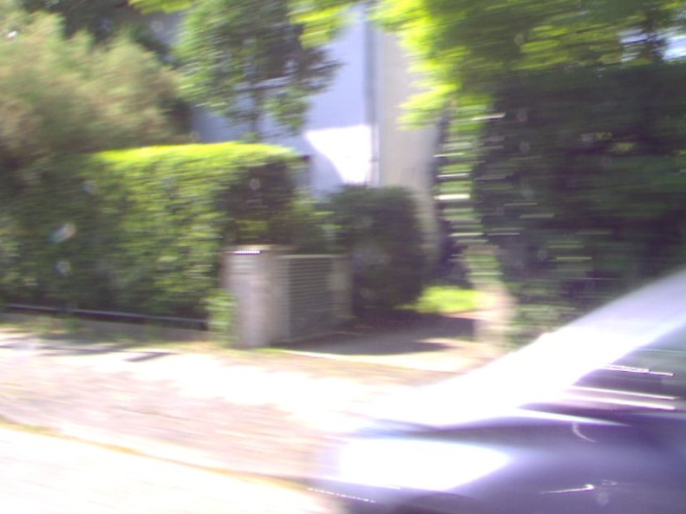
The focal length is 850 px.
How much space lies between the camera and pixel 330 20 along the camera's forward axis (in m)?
7.65

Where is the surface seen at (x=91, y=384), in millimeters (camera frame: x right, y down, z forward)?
(-2331, 1144, 8482)

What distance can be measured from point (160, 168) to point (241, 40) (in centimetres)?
256

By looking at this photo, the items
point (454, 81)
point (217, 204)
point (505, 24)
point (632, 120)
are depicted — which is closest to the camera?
point (632, 120)

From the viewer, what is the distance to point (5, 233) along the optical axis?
43.5 ft

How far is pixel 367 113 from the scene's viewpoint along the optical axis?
17601 mm

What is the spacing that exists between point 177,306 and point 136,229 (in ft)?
3.61

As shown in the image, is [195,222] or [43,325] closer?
[195,222]

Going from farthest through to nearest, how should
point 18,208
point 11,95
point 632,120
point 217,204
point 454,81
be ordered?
1. point 18,208
2. point 11,95
3. point 217,204
4. point 454,81
5. point 632,120

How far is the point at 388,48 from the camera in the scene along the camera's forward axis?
688 inches

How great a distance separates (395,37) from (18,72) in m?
7.83

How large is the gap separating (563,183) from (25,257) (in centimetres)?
851

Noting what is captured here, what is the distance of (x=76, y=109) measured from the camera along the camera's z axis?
12.8 metres

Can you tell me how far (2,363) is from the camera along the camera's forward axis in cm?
950

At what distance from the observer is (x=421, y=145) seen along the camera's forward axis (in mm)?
18441

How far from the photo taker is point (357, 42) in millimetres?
17637

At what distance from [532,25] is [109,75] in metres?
9.37

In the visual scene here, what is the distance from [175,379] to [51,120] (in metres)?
5.75

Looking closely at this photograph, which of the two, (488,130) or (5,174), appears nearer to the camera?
(488,130)

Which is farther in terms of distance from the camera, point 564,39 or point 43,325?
point 43,325

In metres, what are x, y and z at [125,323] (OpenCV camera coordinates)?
(-2.80, 0.83, 11.64)

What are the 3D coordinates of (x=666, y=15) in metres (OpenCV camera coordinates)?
(2.79, -2.01, 6.99)

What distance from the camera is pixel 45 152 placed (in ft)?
45.3
